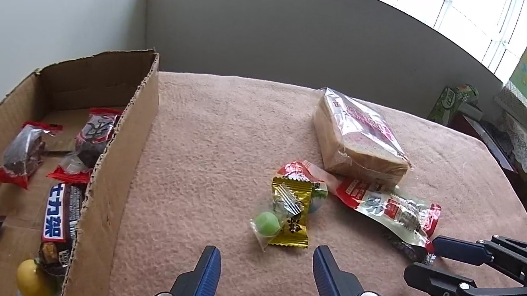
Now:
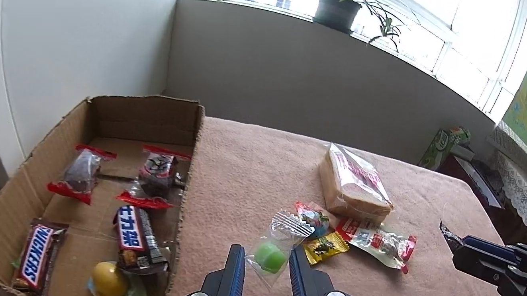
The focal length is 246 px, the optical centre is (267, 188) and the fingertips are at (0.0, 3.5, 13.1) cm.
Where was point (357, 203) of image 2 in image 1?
[364, 159]
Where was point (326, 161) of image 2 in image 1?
[322, 109]
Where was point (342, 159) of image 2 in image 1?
[342, 105]
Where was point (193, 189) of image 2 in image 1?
[148, 154]
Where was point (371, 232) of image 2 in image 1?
[384, 197]
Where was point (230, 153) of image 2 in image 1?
[199, 108]
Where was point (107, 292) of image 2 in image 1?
out of view
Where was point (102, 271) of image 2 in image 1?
[23, 272]
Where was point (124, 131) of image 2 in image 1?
[76, 99]
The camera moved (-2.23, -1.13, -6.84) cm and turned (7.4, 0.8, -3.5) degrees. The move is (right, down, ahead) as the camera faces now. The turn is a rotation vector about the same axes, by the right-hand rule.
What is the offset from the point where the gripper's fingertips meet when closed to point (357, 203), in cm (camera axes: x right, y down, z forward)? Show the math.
In image 1: (364, 159)
Lens distortion: small
Corrected for the turn = (364, 159) rotated by (-7.4, -0.8, 3.5) degrees = (360, 197)
Disparity in y = 197 - 203 = -6 px, too small to triangulate
Estimated depth: about 26.9 cm
Right of the camera: about 10.3 cm
Down from the camera: about 1.7 cm
Offset = (right, down, depth) - fingertips = (10.3, 1.7, 26.9) - (0.0, 3.5, 13.1) = (10.3, -1.8, 13.8) cm
Is that point where the fingertips would close? no
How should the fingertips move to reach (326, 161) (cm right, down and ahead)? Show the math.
In image 1: (322, 109)
Lens distortion: too large to triangulate
Estimated depth: about 32.2 cm
Right of the camera: about 8.0 cm
Down from the camera: about -3.7 cm
Offset = (right, down, depth) - fingertips = (8.0, -3.7, 32.2) - (0.0, 3.5, 13.1) = (8.0, -7.2, 19.1) cm
Is that point where the fingertips would close? no
